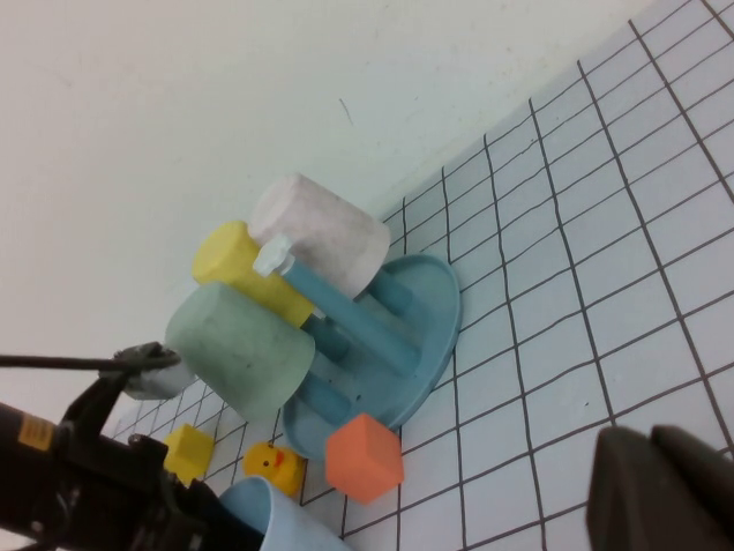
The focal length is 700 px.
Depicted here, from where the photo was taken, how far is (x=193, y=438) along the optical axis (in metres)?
0.57

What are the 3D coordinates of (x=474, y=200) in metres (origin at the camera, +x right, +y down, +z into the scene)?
(0.079, -0.055, 0.514)

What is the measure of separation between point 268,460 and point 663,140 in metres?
0.31

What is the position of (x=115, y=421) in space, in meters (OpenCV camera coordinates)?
(-0.281, 0.163, 0.780)

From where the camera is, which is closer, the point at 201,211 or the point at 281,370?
the point at 281,370

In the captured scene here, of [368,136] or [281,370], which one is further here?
[368,136]

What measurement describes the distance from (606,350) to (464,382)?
8.9cm

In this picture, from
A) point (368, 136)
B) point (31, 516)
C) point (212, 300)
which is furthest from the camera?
point (368, 136)

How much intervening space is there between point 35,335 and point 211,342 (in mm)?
404

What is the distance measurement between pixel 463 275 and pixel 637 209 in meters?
0.12

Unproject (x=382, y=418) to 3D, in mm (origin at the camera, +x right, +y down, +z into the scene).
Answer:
(10, 89, 433)

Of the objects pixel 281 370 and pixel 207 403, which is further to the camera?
pixel 207 403

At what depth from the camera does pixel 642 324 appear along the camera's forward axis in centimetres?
34.6

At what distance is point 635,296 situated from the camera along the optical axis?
0.36m

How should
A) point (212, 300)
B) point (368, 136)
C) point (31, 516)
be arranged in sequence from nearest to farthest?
point (31, 516) → point (212, 300) → point (368, 136)

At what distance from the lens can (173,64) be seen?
21.44 inches

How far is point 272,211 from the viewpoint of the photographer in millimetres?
442

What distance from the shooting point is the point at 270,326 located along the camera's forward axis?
428 millimetres

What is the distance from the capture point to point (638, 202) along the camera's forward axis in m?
0.40

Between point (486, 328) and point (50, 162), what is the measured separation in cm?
40.8

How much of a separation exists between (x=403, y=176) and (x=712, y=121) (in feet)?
0.83

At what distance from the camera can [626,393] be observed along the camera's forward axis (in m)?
0.33

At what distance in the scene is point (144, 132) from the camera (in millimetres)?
580
